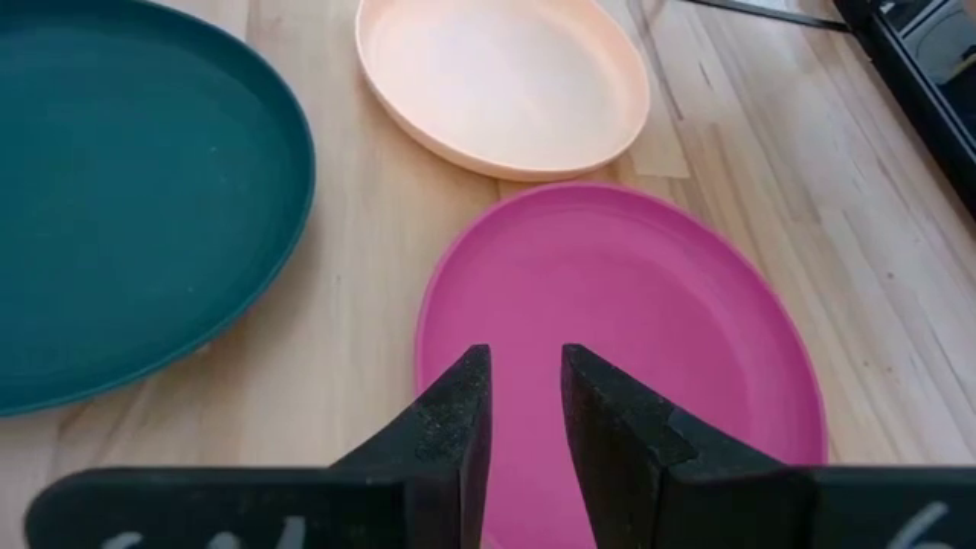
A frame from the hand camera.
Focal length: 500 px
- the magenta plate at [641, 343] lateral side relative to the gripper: Right
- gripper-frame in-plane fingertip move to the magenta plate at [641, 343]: Right: 6.8 cm / down: 6.3 cm
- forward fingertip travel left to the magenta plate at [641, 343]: 12.7 cm
